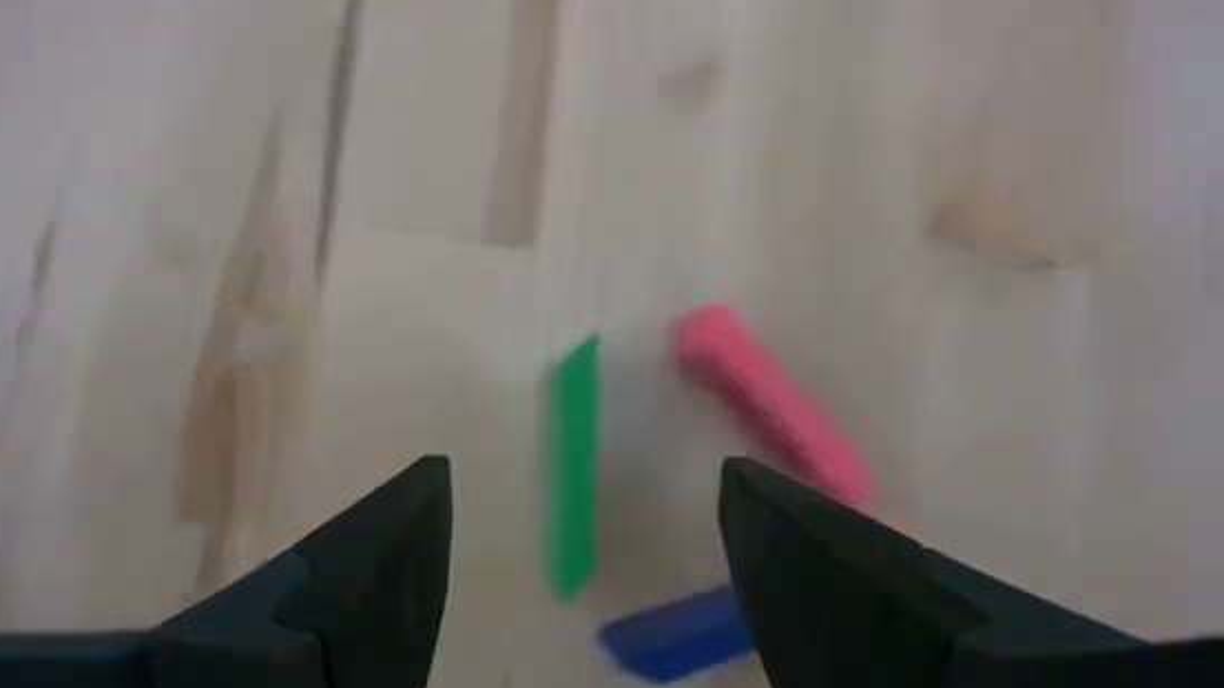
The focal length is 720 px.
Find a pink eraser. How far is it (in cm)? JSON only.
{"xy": [724, 357], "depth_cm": 13.9}
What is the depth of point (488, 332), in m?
0.15
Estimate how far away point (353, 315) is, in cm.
14.9
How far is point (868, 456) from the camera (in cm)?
15.6
